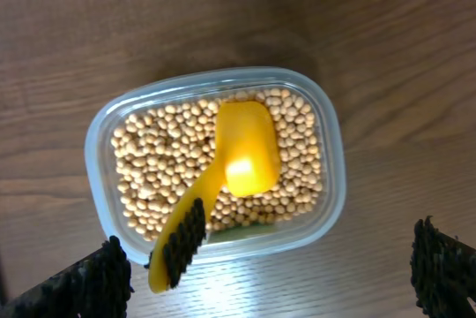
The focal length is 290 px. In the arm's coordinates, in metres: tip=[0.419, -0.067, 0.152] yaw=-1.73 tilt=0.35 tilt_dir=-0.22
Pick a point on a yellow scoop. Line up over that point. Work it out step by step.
Yellow scoop: pixel (243, 168)
Spot straight below the gripper: (259, 195)
Offset right in the picture ≈ -0.010 m
Offset up in the picture ≈ 0.023 m
Picture right, in the arm's axes = (cos(yaw), sin(yaw)) = (cos(-1.73), sin(-1.73)) = (-0.159, -0.987)
Picture up, in the arm's axes = (-sin(yaw), cos(yaw)) = (0.987, -0.159)
Move = offset right · picture right + offset up · picture up = -0.010 · (-0.159, -0.987) + 0.023 · (0.987, -0.159) = (0.024, 0.006) m
Goal = tip + move = (0.419, -0.067) + (0.024, 0.006) = (0.443, -0.061) m
Length of the move = √(0.024² + 0.006²) = 0.025 m
Lined up before moving (within 0.02 m)? 0.025 ≥ 0.02, so no
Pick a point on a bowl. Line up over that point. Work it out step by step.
Bowl: pixel (256, 239)
Spot straight below the gripper: (259, 195)
Offset right in the picture ≈ -0.002 m
Offset up in the picture ≈ -0.026 m
Picture right, in the arm's axes = (cos(yaw), sin(yaw)) = (cos(-1.73), sin(-1.73)) = (-0.159, -0.987)
Picture up, in the arm's axes = (-sin(yaw), cos(yaw)) = (0.987, -0.159)
Move = offset right · picture right + offset up · picture up = -0.002 · (-0.159, -0.987) + (-0.026) · (0.987, -0.159) = (-0.025, 0.006) m
Goal = tip + move = (0.419, -0.067) + (-0.025, 0.006) = (0.394, -0.061) m
Length of the move = √((-0.025)² + 0.006²) = 0.026 m
Lined up before moving (within 0.02 m)? 0.026 ≥ 0.02, so no
